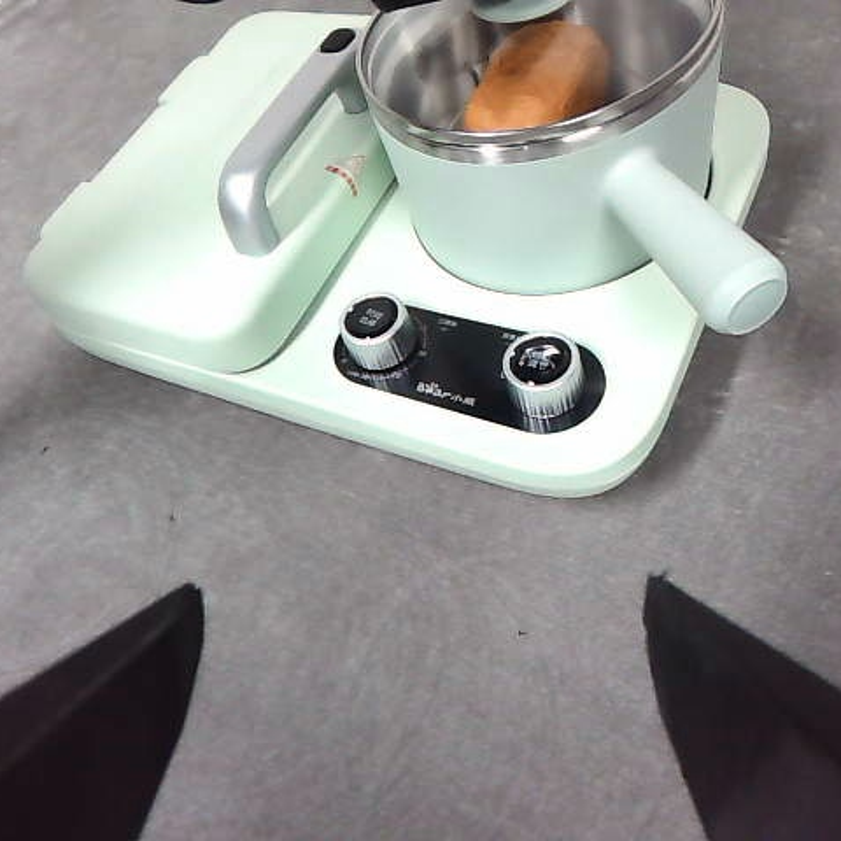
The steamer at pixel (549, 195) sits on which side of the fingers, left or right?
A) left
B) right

B

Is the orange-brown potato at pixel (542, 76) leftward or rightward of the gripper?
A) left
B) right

B

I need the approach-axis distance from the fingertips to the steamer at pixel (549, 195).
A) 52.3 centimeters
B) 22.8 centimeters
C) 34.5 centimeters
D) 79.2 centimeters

B

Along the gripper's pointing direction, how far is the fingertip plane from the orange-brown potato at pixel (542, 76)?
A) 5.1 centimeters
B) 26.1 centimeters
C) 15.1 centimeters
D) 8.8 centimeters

B

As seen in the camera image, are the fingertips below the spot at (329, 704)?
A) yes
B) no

B

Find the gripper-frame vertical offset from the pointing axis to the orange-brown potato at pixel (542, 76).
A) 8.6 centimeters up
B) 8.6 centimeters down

A

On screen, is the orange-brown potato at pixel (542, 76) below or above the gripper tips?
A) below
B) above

B

